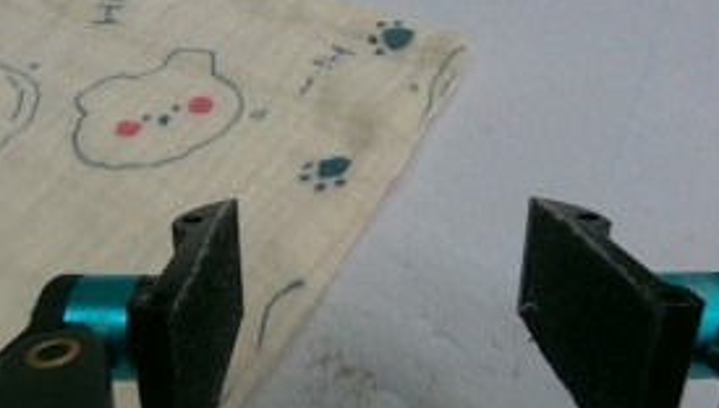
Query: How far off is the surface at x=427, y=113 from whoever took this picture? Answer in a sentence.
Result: It's about 18.7 cm away.
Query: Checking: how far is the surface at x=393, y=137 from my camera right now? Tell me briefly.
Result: Close to 18.0 cm.
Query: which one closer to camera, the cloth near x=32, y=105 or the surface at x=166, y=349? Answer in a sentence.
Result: The surface at x=166, y=349 is nearer.
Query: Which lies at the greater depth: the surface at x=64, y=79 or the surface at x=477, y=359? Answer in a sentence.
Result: The surface at x=64, y=79 is the more distant one.
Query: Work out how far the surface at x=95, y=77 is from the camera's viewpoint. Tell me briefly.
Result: About 19.4 cm.
